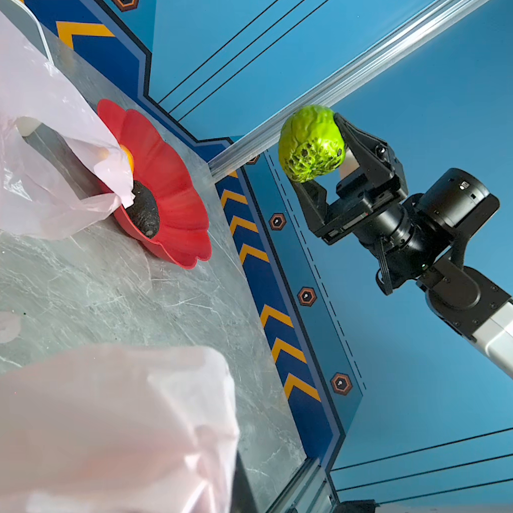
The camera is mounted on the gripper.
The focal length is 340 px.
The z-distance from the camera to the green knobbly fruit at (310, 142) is 13.2 in.
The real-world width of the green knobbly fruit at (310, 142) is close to 2.5 in.
